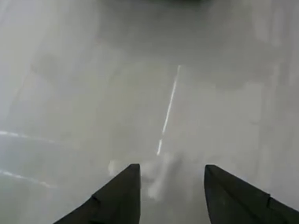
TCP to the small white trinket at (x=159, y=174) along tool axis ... 1.4 cm
